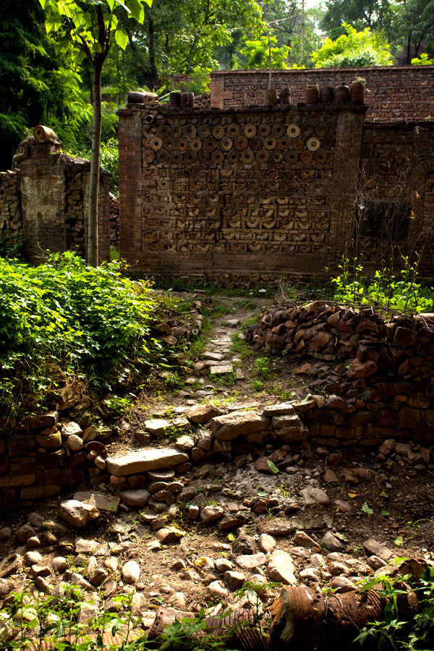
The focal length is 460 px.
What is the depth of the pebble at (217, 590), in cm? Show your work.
Edges: (211, 582), (226, 597)
Physical span: about 13.3 cm
Span in pixels = sqrt((226 - 211)^2 + (597 - 582)^2) = 21 px
Distance = focal length * physical span / span in pixels = 460 * 13.3 / 21 = 291.3 cm
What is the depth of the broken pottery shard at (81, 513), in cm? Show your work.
Edges: (60, 504), (98, 517)
Physical span: about 30.6 cm
Span in pixels = sqrt((98 - 60)^2 + (517 - 504)^2) = 40 px
Distance = focal length * physical span / span in pixels = 460 * 30.6 / 40 = 351.9 cm
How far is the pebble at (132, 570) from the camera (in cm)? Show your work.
Edges: (131, 560), (131, 583)
Physical span: about 15.6 cm
Span in pixels = 583 - 560 = 23 px
Distance = focal length * physical span / span in pixels = 460 * 15.6 / 23 = 312.0 cm
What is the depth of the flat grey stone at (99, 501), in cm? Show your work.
Edges: (74, 493), (118, 507)
Physical span: about 37.2 cm
Span in pixels = sqrt((118 - 74)^2 + (507 - 493)^2) = 46 px
Distance = focal length * physical span / span in pixels = 460 * 37.2 / 46 = 372.0 cm
